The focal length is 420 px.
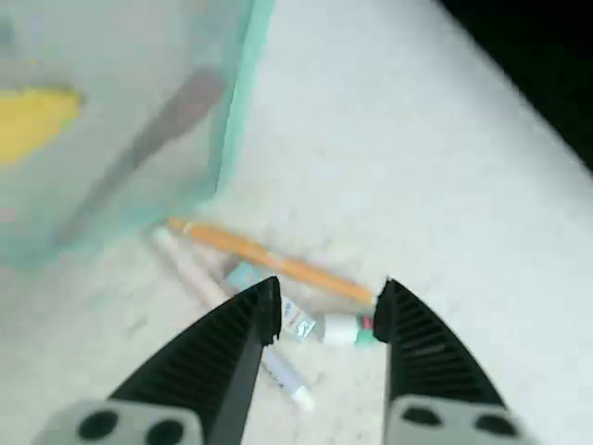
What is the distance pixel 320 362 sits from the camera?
0.278 m

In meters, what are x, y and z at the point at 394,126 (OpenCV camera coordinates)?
(0.073, -0.081, 0.351)

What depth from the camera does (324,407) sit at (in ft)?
0.889

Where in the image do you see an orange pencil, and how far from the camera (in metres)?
(270, 262), 0.279 metres

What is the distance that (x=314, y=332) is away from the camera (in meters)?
0.281

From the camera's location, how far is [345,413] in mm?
273

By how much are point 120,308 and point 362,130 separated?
0.221 m

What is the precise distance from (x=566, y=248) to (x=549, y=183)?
0.062 metres

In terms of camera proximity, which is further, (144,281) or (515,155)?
(515,155)

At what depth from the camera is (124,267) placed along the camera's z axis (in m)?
0.256

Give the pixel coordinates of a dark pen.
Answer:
(149, 139)

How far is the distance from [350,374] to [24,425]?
0.623 feet

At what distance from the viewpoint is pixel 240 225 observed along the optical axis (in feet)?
0.930

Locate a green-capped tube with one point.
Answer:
[345, 328]

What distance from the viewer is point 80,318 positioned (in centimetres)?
24.1

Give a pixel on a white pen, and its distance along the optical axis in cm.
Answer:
(193,274), 26.3 cm

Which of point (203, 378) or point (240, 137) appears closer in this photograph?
point (203, 378)

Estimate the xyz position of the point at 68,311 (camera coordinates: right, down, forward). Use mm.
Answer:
(-137, 51, 241)

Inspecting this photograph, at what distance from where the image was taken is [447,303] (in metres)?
0.317

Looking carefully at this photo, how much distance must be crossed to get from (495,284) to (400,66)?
204 mm

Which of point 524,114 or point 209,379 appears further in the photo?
point 524,114
